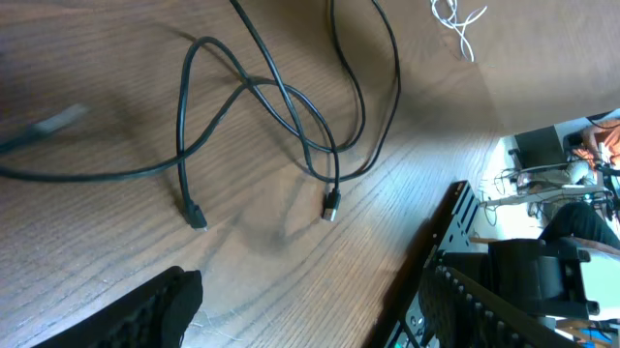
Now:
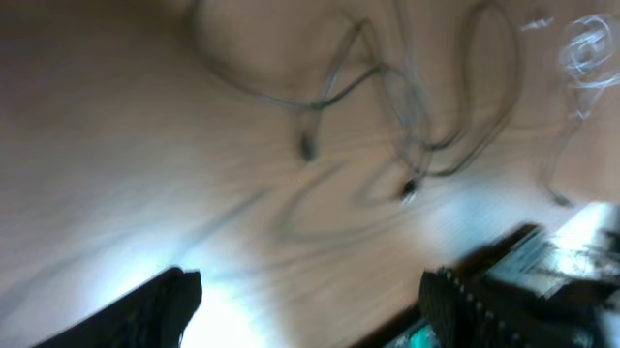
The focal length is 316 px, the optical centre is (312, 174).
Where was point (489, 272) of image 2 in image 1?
[442, 246]
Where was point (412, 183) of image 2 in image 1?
[328, 196]
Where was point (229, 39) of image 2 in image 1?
[15, 114]
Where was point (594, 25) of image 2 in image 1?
out of view
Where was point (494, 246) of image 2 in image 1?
[433, 220]
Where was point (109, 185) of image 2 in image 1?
out of view
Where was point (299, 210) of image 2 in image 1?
[208, 286]
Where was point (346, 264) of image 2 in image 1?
[291, 317]
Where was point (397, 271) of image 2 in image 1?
[351, 293]
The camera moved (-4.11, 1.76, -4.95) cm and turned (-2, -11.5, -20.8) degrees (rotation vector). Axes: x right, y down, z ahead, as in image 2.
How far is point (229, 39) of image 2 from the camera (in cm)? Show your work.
Match in image 1: (15, 114)
Lens distortion: small
Corrected for the turn = (15, 114) rotated by (2, 11.5, 20.8) degrees = (148, 33)
Shift in x = 148 − 229 = -81 px
Pixels from centre = 148 − 312 = -164 px
Depth = (focal length × move right − pixels from centre × move ahead) / shift = (316 × (-4.11) − (-164) × (-4.95)) / (-81) = (-1298.76 − 811.8) / (-81) = -2110.56 / (-81) = 26.1 cm
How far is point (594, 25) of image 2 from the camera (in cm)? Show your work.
Match in image 1: out of view, so can't triangulate
Estimated depth ≈ 65.2 cm
